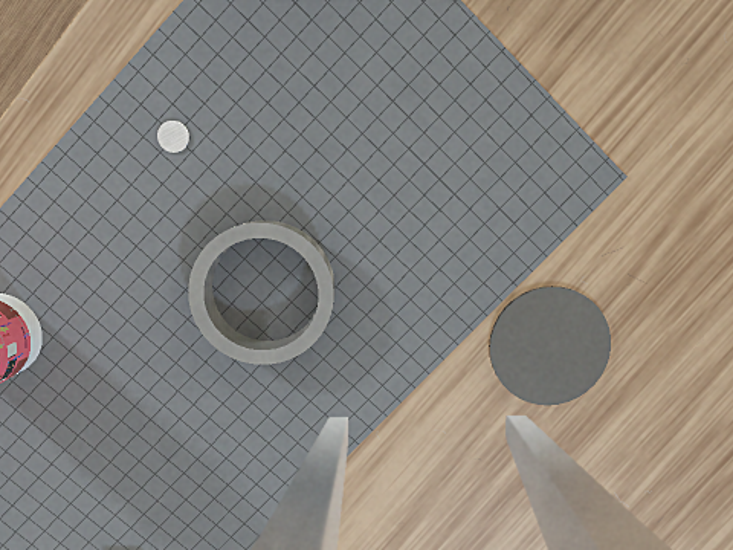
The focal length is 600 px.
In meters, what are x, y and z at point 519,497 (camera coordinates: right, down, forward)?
(0.117, 0.169, 0.452)

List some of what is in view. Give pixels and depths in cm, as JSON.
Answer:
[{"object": "coaster", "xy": [550, 346], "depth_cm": 42.9}, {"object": "coin", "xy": [173, 136], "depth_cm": 40.4}]

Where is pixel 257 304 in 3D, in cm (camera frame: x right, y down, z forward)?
(-7.7, 2.1, 42.5)

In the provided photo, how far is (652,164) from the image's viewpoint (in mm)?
414

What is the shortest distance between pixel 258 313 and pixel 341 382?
77 mm

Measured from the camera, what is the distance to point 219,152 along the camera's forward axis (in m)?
0.41

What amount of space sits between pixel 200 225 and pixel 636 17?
0.33 metres

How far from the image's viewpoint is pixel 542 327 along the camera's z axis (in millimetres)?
427

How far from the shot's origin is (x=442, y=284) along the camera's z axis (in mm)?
424

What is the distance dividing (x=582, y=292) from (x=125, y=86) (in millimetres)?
345

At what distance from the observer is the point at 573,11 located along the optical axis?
0.40 m

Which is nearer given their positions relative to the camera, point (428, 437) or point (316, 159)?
point (316, 159)

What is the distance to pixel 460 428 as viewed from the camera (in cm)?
44.3

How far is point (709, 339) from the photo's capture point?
434mm

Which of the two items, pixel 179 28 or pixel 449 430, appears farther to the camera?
pixel 449 430

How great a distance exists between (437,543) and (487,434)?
95 mm

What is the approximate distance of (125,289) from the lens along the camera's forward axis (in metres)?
0.42
